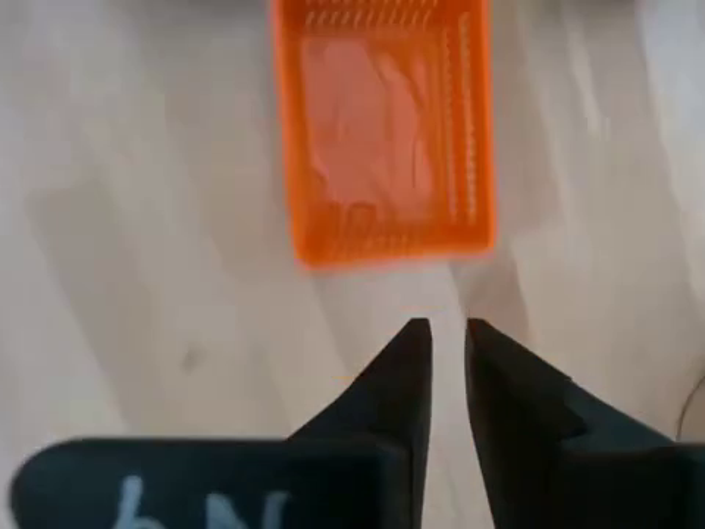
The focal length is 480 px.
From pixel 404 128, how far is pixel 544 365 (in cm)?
26.1

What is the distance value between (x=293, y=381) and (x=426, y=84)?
0.219 metres

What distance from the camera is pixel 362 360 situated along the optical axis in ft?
1.091

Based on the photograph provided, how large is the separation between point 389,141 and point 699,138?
0.250 meters

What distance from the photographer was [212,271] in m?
0.311

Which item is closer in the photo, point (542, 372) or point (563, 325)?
point (542, 372)

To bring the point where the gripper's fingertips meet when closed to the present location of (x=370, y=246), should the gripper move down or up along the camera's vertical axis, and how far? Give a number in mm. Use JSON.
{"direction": "up", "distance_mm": 30}

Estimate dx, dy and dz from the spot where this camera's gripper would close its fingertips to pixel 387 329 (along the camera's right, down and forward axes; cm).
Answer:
(0.4, 2.7, 22.4)

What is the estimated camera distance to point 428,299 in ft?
1.092

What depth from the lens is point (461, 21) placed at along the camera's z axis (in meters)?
0.293

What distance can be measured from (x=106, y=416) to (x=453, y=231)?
0.828 ft

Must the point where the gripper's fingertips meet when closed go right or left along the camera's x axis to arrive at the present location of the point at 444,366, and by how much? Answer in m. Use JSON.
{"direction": "right", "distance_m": 0.046}

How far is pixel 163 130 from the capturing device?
29.6 centimetres

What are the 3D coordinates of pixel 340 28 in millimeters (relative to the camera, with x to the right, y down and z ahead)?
(-7, -148, 298)

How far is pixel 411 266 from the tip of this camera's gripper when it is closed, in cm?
22.3

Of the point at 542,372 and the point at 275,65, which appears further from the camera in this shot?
the point at 275,65

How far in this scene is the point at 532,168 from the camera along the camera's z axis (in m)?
0.331

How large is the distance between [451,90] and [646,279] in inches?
8.50

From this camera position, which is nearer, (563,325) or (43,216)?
(43,216)

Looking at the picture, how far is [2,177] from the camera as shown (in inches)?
11.37

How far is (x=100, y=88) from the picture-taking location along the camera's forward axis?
0.289m

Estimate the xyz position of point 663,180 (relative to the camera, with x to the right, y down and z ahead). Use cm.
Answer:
(24.2, -6.6, 34.6)

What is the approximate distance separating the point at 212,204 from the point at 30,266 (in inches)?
4.34

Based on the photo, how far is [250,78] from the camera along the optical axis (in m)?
0.299

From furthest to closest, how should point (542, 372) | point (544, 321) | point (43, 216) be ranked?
point (544, 321), point (43, 216), point (542, 372)

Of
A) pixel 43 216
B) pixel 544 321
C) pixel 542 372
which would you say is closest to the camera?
pixel 542 372

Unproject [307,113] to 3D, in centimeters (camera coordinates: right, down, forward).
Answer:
(-2.8, -9.6, 30.5)
